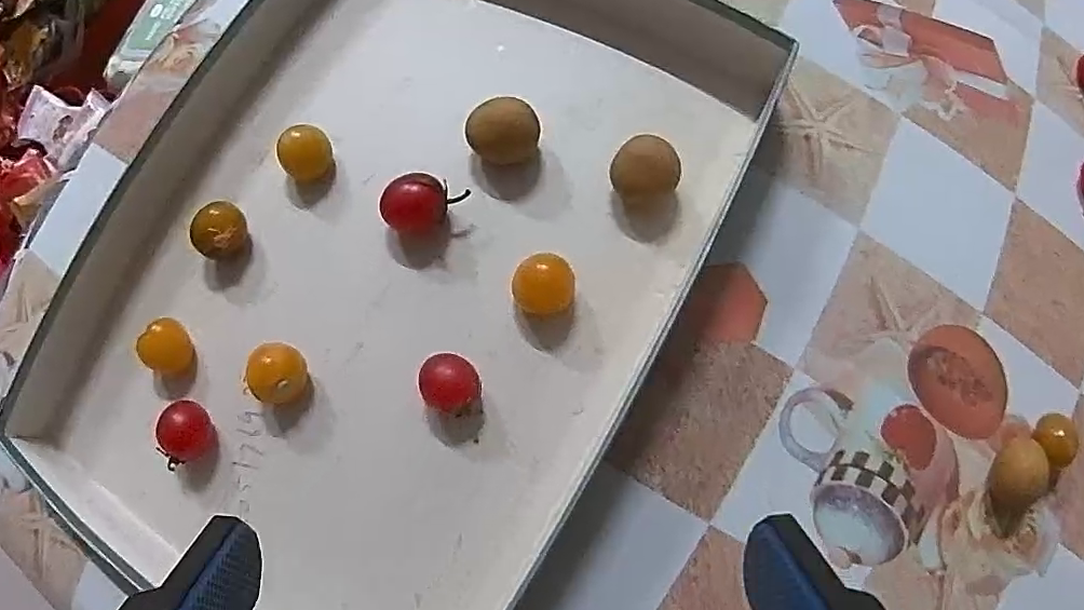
<question>Is the kiwi near <501, 132> thinner than 5 cm across?
[A] No
[B] Yes</question>
<answer>[B]</answer>
<question>On the screen, to get to the kiwi near <501, 132>, which vertical direction does the white tray near <405, 531> need to take?
[A] down
[B] up</question>
<answer>[B]</answer>
<question>To get the white tray near <405, 531> onto the small red tomato near <447, 375>, is the required image direction down or up?
[A] up
[B] down</question>
<answer>[A]</answer>
